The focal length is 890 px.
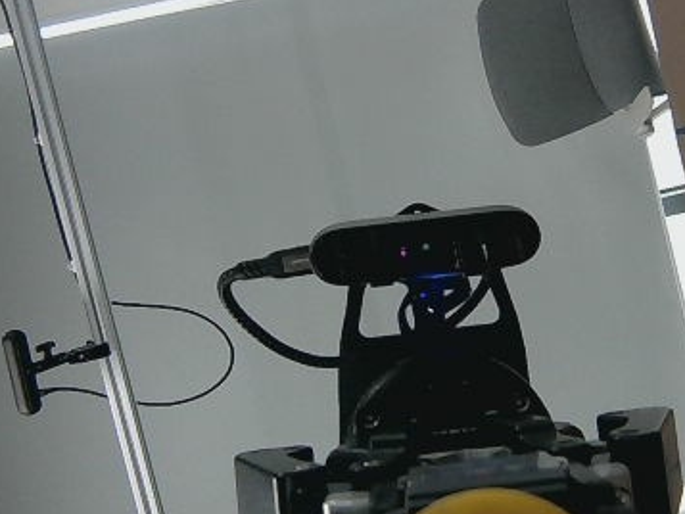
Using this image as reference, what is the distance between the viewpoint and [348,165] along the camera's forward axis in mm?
2472

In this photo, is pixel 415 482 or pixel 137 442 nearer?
pixel 415 482

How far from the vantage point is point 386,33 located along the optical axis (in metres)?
2.439

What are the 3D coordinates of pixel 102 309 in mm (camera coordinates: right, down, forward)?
(-345, 76, 1328)

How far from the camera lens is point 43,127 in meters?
1.313

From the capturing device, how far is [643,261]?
2.477 m

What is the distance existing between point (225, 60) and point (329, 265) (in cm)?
220.5

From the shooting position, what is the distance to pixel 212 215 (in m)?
2.488

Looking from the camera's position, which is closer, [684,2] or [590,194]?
[684,2]

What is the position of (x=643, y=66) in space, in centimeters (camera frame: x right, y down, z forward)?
(70.9, -45.0, 204.6)

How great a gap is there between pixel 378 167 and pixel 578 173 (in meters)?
0.562

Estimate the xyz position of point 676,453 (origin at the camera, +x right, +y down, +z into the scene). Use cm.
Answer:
(10.0, 5.9, 26.2)

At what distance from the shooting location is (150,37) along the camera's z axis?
2450 millimetres

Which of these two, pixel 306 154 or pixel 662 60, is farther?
pixel 306 154

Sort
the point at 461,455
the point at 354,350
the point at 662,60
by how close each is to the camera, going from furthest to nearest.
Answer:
the point at 662,60
the point at 354,350
the point at 461,455

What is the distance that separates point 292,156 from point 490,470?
2.292 m

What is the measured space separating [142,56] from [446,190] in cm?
89.8

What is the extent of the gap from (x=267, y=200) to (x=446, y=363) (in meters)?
2.195

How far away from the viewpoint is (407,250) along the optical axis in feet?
1.090

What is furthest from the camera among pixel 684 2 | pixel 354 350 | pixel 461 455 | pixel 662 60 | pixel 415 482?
pixel 662 60

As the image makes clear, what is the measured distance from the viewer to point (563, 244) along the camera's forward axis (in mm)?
2482

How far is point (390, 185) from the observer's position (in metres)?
2.474

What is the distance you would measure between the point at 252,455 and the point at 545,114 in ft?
6.726
